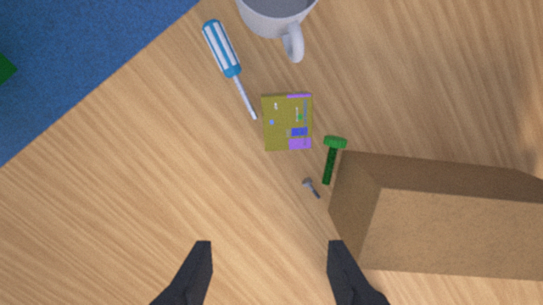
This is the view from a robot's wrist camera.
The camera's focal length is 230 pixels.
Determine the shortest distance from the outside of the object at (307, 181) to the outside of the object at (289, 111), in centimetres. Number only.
5.3
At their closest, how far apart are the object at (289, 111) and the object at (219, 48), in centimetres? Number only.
0.5
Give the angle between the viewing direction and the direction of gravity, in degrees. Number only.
20
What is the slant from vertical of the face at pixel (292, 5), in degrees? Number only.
90
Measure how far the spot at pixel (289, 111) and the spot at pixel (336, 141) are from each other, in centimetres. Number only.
7.0
